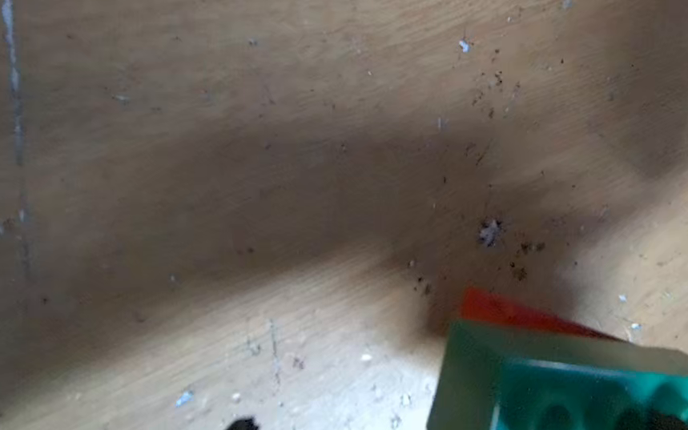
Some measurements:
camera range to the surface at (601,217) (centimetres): 18.9
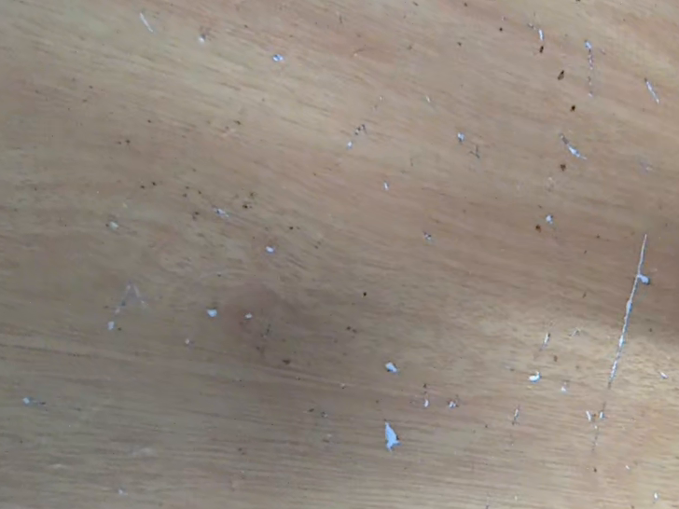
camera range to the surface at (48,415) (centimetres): 19.4
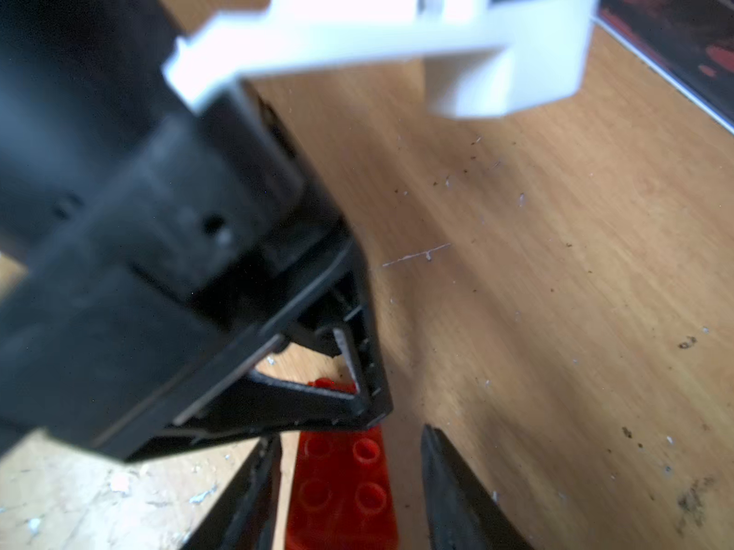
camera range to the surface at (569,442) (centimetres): 16.1
